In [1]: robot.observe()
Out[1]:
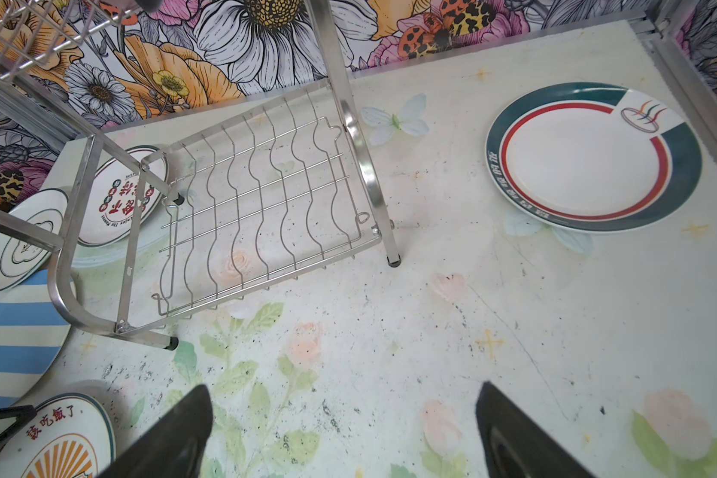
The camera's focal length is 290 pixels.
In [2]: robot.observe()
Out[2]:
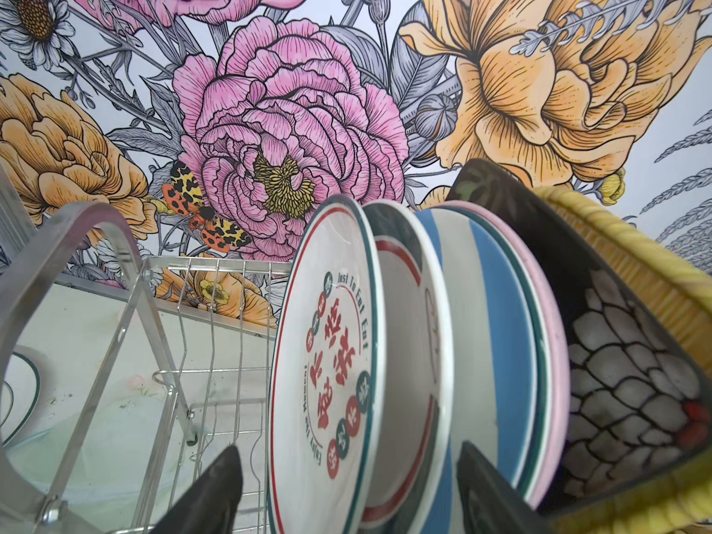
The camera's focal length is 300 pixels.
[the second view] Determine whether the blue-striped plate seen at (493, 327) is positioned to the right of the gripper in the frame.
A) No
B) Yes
B)
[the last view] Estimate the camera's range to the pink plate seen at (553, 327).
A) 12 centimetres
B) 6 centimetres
A)
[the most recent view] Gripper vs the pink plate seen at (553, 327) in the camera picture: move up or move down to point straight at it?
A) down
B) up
B)
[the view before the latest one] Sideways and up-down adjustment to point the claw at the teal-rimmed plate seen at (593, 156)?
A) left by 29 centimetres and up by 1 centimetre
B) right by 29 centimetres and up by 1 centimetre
B)
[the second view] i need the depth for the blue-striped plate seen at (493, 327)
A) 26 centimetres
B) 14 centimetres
B)
